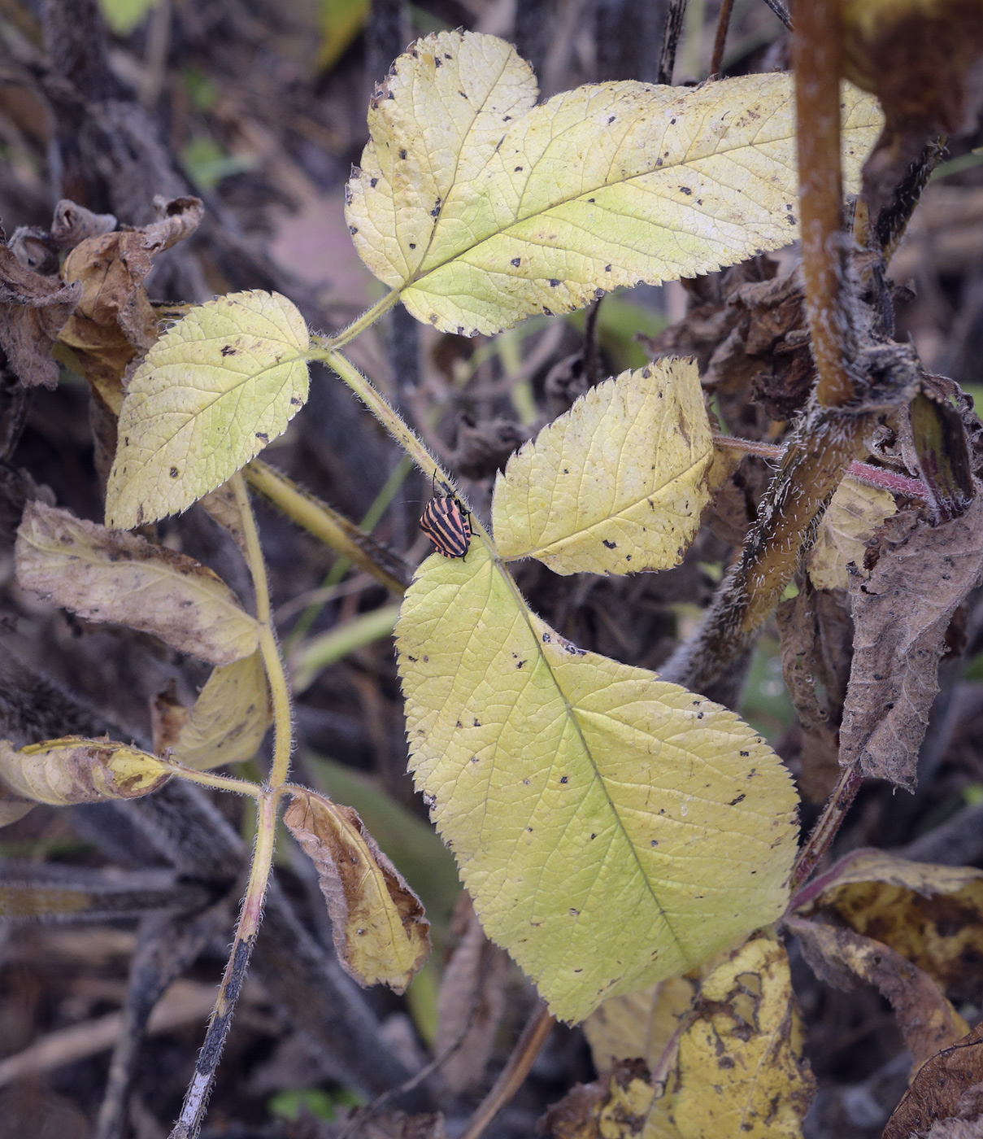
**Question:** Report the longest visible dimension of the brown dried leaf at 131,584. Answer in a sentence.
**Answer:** Physically, the brown dried leaf at 131,584 is about 4.5 centimeters in length.

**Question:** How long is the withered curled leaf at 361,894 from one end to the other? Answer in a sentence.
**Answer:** At full length, the withered curled leaf at 361,894 measures close to 3.5 centimeters.

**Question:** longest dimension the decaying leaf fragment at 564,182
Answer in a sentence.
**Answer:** Measured along its longest side, the decaying leaf fragment at 564,182 is about 8.1 centimeters.

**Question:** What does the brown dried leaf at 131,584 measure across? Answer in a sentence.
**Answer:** From the image, the width of the brown dried leaf at 131,584 is estimated at 1.4 centimeters.

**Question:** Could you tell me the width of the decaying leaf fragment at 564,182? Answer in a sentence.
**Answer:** The decaying leaf fragment at 564,182 measures 4.2 centimeters across.

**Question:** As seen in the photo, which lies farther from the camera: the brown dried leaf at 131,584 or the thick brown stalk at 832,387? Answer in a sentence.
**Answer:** Between the brown dried leaf at 131,584 and the thick brown stalk at 832,387, the object deeper in the scene is the brown dried leaf.

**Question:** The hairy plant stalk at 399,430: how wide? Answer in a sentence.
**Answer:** The hairy plant stalk at 399,430 is roughly 0.3 centimeters across.

